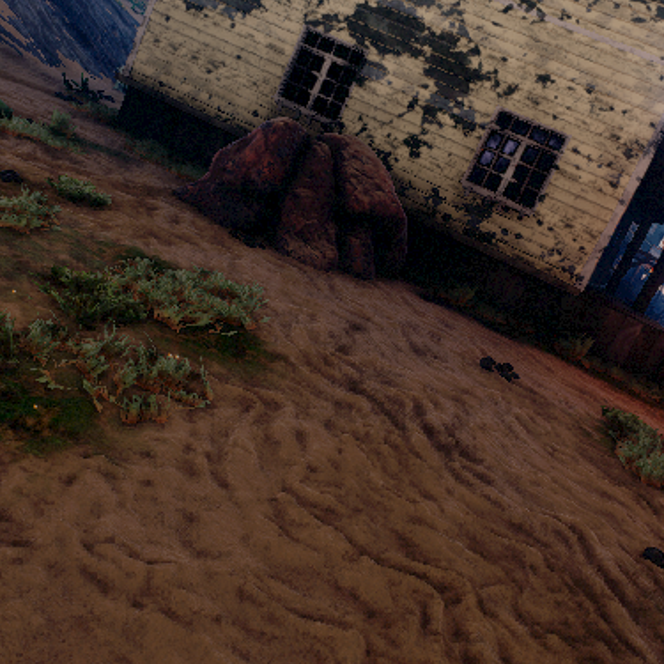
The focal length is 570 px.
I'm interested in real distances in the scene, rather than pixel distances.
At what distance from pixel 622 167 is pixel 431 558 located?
8.66 meters

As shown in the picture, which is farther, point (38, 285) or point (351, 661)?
point (38, 285)

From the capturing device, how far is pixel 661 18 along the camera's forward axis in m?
8.38

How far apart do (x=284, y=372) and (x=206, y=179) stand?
4.74 m

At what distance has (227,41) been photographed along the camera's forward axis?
10.8m

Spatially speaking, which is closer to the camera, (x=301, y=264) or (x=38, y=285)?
(x=38, y=285)

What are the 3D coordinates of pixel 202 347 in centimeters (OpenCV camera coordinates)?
(-79, 8, 369)

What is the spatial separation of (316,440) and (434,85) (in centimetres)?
851

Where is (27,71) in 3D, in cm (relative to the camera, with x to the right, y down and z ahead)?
(-733, -639, 1385)

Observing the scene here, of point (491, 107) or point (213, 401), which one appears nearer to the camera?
point (213, 401)

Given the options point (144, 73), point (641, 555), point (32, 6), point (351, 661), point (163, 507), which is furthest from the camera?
point (32, 6)

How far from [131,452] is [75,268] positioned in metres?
2.06

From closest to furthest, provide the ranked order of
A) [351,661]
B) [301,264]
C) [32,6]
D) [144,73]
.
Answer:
[351,661] < [301,264] < [144,73] < [32,6]

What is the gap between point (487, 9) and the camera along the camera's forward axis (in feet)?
30.2

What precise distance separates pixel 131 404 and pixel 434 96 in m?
8.86

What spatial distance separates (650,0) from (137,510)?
1056 cm

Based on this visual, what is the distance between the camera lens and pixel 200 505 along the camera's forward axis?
2.37m

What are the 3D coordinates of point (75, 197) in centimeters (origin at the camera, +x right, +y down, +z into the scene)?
(-241, -131, 551)

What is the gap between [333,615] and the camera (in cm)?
213

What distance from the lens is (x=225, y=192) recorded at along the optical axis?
747cm

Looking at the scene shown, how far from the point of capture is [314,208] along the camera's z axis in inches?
301

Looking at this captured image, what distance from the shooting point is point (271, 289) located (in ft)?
18.3

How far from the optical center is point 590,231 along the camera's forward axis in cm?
935
